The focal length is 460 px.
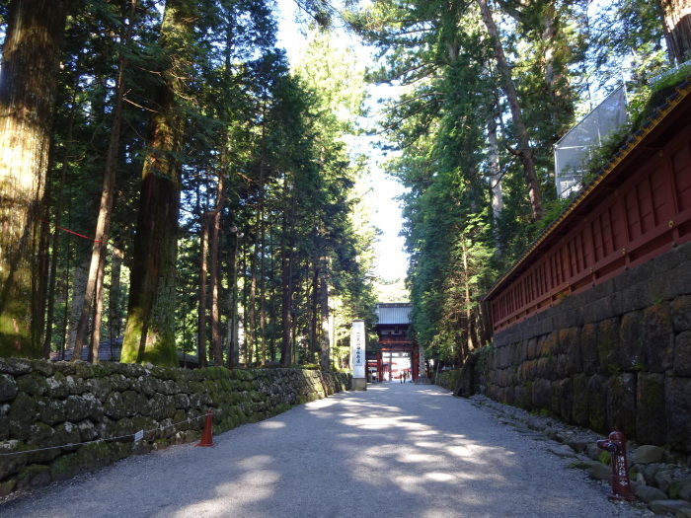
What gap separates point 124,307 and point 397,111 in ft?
45.6

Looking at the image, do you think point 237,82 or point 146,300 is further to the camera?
point 237,82

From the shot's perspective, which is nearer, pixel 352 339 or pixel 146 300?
pixel 146 300

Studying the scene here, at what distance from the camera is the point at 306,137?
15148mm

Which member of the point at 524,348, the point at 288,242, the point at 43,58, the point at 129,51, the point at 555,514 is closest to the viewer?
the point at 555,514

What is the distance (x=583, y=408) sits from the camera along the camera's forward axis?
20.3ft

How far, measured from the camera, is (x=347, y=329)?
101ft

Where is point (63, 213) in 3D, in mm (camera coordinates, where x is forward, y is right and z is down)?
(11375, -7026, -1132)

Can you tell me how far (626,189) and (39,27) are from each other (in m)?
7.10

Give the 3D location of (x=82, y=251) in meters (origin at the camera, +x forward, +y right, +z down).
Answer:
(11.23, -6.47, -0.19)

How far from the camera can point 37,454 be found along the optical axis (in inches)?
151

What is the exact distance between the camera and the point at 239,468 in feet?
15.9

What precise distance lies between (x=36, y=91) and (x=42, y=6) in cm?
107

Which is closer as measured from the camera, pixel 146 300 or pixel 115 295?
pixel 146 300

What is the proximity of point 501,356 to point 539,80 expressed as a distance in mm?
8707

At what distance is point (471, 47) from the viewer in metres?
13.2

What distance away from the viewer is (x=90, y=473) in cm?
442

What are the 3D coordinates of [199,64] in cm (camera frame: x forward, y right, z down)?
(766, -245, -327)

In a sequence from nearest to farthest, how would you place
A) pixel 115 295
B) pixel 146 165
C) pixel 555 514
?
pixel 555 514, pixel 146 165, pixel 115 295

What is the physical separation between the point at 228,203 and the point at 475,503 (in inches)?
447

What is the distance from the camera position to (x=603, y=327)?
5789 millimetres

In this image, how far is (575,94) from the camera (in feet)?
45.0

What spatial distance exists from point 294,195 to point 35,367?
40.3 feet
